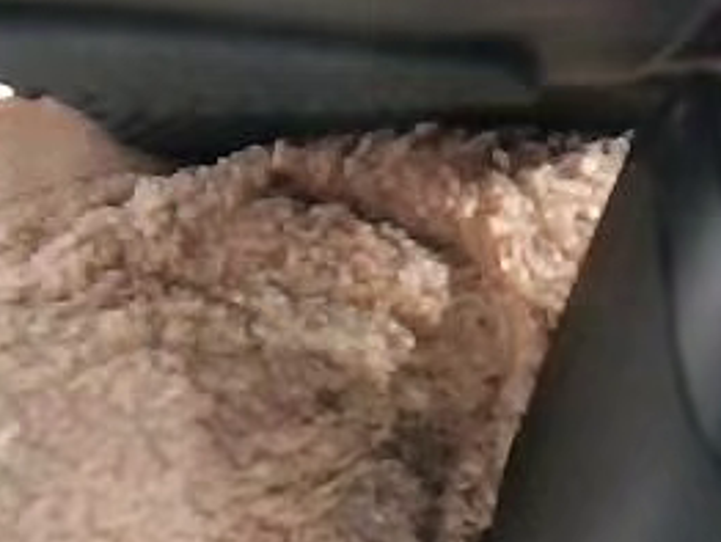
measured depth of the surface at (x=56, y=477):
3.2 in.
the surface at (x=227, y=444) distance to camera:
3.3 in.
3D distance between the surface at (x=659, y=141) and the surface at (x=227, y=444):
1.9 in.
the surface at (x=378, y=127) observed depth:
3.1 in.
